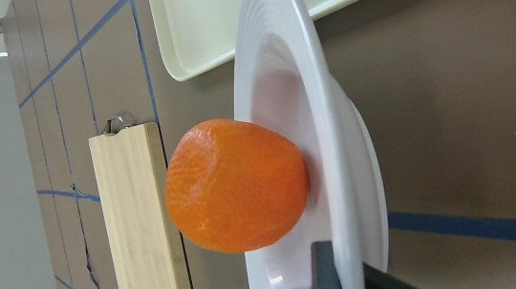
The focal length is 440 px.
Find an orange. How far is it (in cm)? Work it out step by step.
Position in the image: (236, 181)
Endpoints: (167, 175), (306, 199)
Span in the image = sqrt((306 - 167)^2 + (199 - 175)^2) = 141 px
True span ≈ 6.5 cm
Depth = focal length * true span / span in the image = 440 * 6.5 / 141 = 20.3 cm
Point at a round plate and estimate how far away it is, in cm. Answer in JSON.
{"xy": [288, 92], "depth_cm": 21.5}
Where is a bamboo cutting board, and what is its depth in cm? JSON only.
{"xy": [149, 262], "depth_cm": 55.2}
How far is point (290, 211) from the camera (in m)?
0.20
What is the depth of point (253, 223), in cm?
20.1
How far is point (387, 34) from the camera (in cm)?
23.2
